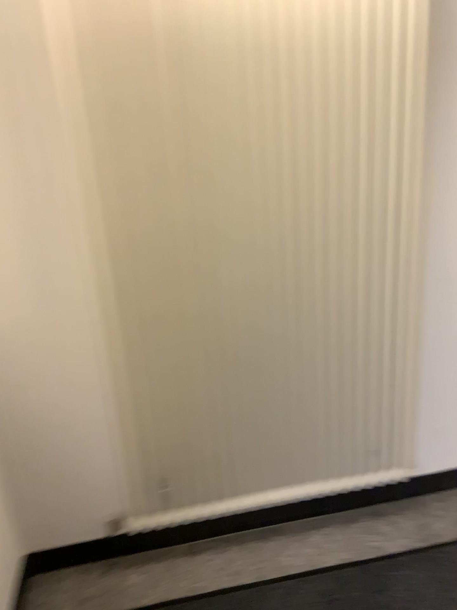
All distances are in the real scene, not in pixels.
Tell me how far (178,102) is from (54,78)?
340 mm

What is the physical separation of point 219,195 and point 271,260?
0.84 feet

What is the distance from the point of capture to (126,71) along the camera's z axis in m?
1.32

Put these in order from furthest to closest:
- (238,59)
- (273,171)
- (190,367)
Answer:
(190,367) > (273,171) > (238,59)

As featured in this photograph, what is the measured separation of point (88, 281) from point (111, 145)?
0.41 m

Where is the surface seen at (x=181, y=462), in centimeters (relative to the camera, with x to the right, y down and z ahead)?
(-16, 55, 171)

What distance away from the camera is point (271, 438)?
1.71m

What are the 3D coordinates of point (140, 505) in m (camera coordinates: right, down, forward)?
(-0.30, 0.72, 1.74)

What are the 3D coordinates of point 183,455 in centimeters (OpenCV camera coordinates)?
(-15, 53, 169)

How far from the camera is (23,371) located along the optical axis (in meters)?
1.58

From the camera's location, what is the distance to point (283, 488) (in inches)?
69.9

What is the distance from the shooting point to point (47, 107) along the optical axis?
4.50 feet

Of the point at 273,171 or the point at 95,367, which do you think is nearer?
the point at 273,171

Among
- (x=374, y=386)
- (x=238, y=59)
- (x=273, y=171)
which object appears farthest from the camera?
(x=374, y=386)

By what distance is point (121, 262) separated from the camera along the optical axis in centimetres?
148

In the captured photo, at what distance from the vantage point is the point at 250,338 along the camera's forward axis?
160 cm

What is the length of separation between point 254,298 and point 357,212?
0.41m

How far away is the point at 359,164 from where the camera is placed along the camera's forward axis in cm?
149

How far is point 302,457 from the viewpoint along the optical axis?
1.76 metres

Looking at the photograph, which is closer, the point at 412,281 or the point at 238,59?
the point at 238,59

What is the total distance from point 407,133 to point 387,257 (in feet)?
1.23

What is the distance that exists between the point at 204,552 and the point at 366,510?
63cm
